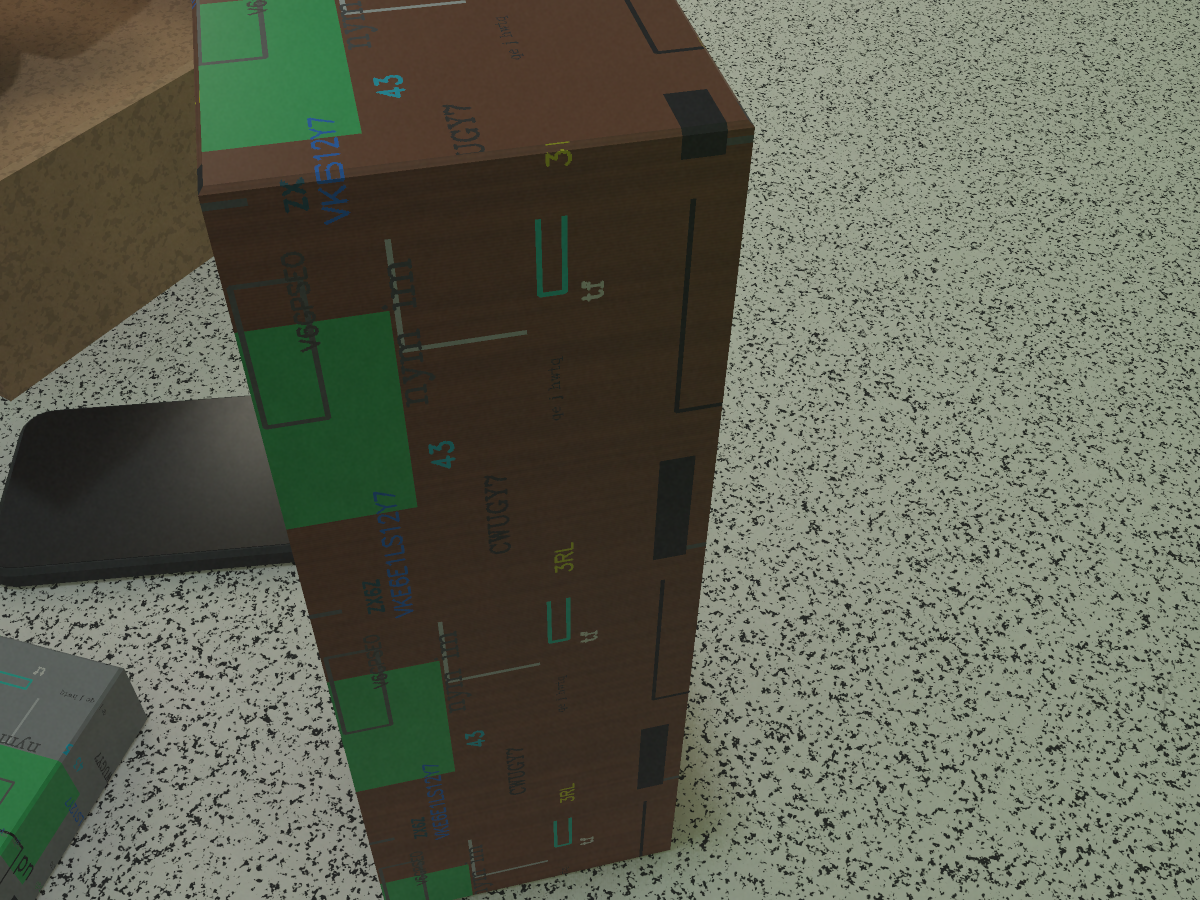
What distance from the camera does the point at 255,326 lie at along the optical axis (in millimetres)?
166

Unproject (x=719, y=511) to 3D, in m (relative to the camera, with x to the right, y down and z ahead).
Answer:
(0.038, 0.020, 0.394)

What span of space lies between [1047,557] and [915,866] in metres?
0.118

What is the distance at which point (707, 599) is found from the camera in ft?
1.211

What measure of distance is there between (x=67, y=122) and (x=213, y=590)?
28.4 cm

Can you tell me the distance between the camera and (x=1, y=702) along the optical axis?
31.1cm

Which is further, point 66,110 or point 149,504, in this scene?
point 66,110

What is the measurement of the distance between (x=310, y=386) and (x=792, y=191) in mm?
379

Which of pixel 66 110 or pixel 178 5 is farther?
pixel 178 5

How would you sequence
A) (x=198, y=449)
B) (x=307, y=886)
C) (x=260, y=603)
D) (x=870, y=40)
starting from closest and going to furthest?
1. (x=307, y=886)
2. (x=260, y=603)
3. (x=198, y=449)
4. (x=870, y=40)

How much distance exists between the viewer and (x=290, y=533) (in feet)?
0.644

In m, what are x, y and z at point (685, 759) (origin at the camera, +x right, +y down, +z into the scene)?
(0.023, 0.084, 0.332)

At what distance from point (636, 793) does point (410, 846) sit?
53 mm

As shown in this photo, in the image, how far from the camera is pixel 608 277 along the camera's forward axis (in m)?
0.175

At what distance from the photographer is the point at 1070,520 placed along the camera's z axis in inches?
15.47

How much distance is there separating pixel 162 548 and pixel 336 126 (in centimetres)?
24.2

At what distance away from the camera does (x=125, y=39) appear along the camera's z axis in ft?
1.962

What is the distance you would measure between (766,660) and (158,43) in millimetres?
441

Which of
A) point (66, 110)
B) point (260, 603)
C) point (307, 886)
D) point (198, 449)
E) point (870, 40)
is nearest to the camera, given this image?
point (307, 886)

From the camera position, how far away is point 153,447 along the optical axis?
0.399 metres

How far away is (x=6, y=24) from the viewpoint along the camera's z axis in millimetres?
607

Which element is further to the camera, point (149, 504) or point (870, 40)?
point (870, 40)

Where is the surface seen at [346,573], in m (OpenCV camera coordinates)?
(-0.043, 0.021, 0.206)
